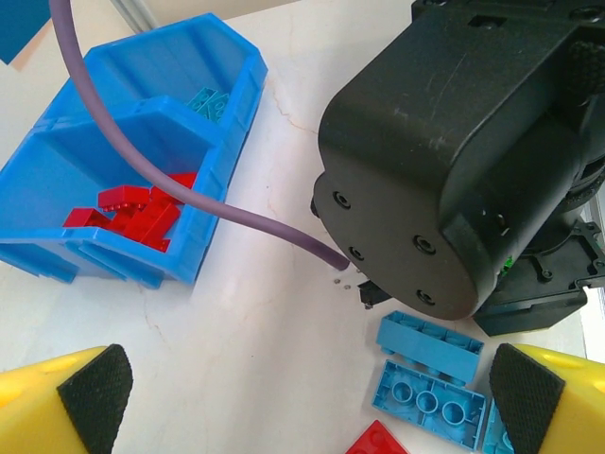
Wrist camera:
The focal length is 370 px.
[request] Suppose the red lego at (80, 217) is centered in the frame; which way should the camera turn to center the light blue lego at (450, 354) instead, right or left?
[reply] right
[request] Were this image turned on its side counterclockwise, would the red lego at (80, 217) be shown below or above the light blue lego at (450, 354)?
[reply] below
[request] If they were exactly equal in size, which would fill less of the frame: the light blue lego at (450, 354) or the red lego at (80, 217)?
[reply] the red lego
[request] If the two objects were actually the same size, which would look smaller in the image, the red lego at (80, 217) or the light blue lego at (450, 354)?
[reply] the red lego
